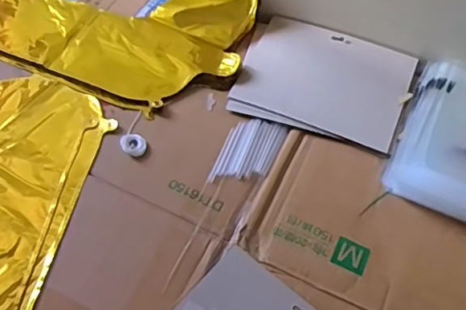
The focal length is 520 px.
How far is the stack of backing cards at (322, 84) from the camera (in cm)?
63.9
